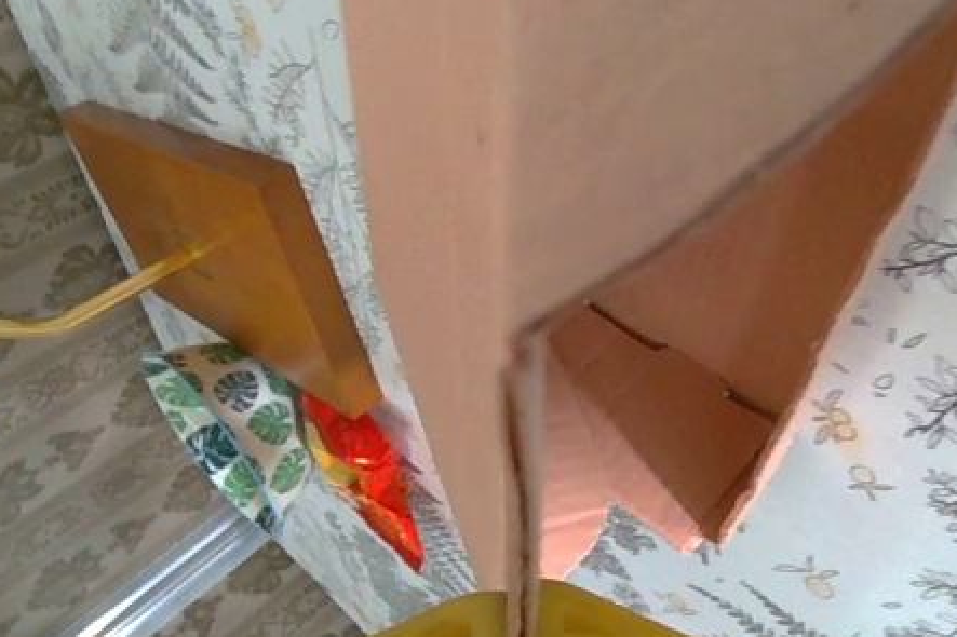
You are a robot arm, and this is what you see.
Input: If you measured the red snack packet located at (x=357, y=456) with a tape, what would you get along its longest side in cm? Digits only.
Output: 8.9
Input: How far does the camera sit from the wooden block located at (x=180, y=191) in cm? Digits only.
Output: 37.3
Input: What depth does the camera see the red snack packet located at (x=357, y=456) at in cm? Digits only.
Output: 37.5
